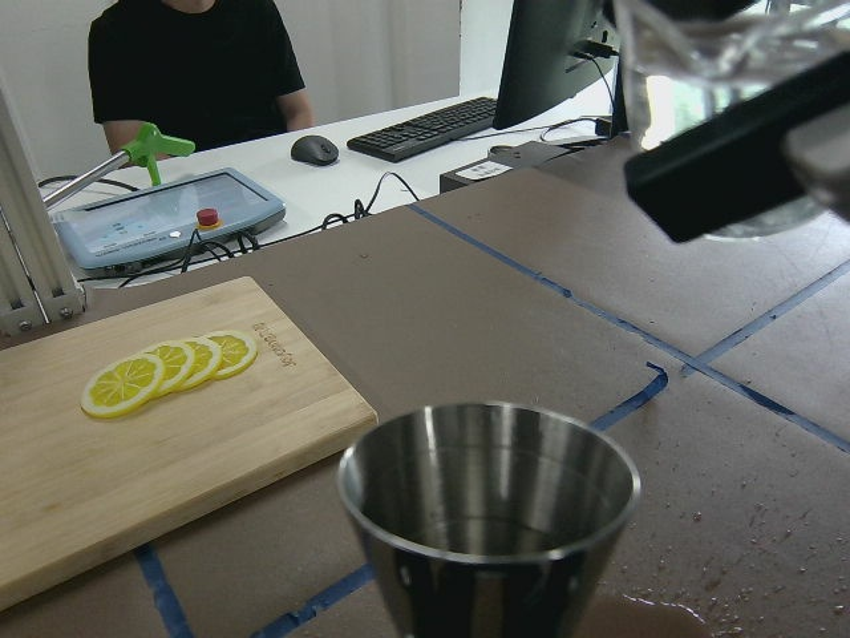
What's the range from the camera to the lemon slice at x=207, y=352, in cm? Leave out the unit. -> 46
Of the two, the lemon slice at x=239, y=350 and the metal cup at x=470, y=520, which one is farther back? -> lemon slice
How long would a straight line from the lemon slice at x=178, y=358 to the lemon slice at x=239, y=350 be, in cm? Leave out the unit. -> 4
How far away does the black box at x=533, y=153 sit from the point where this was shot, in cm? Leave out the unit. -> 100
